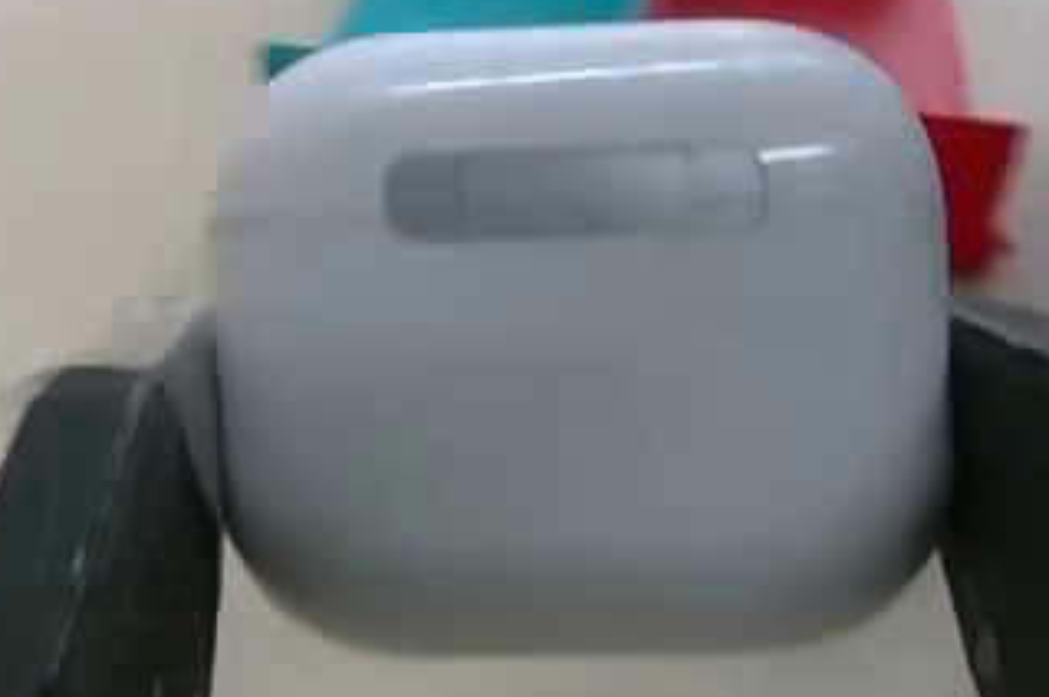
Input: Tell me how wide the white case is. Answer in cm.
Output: around 4.9 centimeters
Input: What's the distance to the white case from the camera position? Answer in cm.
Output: around 8.5 centimeters
